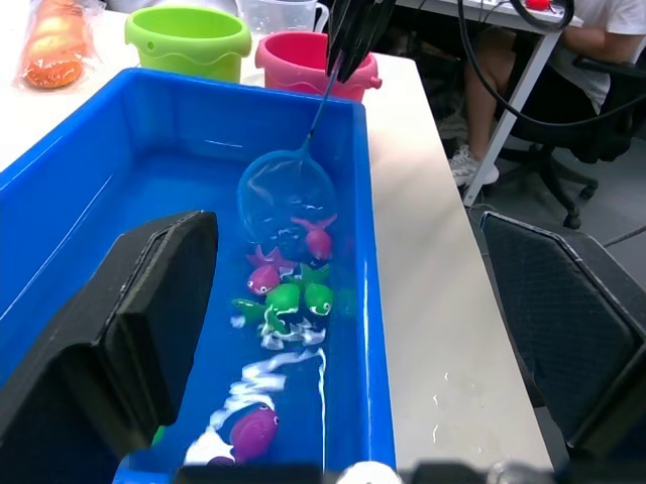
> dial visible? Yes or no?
No.
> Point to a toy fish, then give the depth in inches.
(294, 296), 9.3 inches
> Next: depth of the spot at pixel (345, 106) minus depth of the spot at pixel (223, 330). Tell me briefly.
The spot at pixel (345, 106) is farther by 3.4 inches.
